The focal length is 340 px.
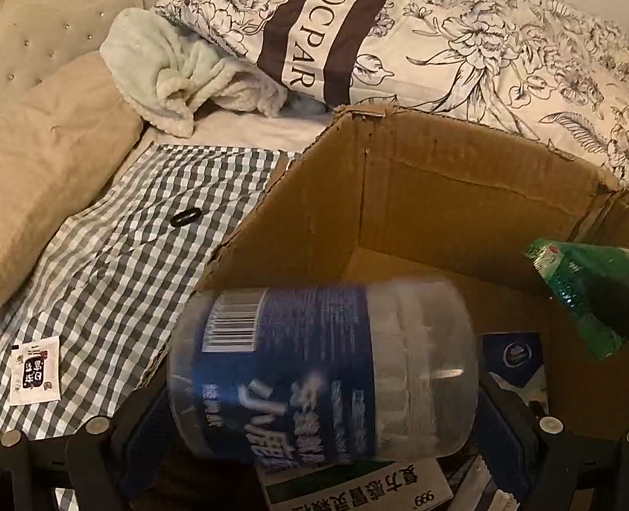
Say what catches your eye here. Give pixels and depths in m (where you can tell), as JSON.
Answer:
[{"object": "clear floss-pick jar", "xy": [322, 370]}, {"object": "white-and-green medicine carton", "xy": [358, 506], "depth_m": 0.113}, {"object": "sachet", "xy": [36, 369], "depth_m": 0.226}, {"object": "black ring", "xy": [185, 217]}, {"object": "cardboard box", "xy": [454, 192], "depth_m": 0.248}]

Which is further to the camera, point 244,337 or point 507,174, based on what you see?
point 507,174

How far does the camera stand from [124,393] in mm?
237

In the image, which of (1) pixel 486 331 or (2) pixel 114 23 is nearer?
(1) pixel 486 331

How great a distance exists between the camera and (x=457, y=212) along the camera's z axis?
25.9cm

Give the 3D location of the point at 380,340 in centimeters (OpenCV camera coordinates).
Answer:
(1.7, 2.1, 8.5)

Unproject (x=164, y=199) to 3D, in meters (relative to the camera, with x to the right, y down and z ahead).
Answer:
(-0.188, -0.071, 0.400)

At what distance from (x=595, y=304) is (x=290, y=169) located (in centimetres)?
15.7

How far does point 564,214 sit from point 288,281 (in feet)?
0.70

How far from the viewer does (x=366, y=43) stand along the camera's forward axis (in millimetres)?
376

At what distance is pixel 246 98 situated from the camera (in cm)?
53.2

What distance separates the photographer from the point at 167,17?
0.47 metres

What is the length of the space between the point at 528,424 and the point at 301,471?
9.5cm

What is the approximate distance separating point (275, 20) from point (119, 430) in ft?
1.57

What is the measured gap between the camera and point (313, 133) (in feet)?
1.67

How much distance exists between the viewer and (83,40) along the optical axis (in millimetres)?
864

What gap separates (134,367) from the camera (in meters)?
0.25

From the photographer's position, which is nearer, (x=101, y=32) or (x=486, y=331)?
(x=486, y=331)
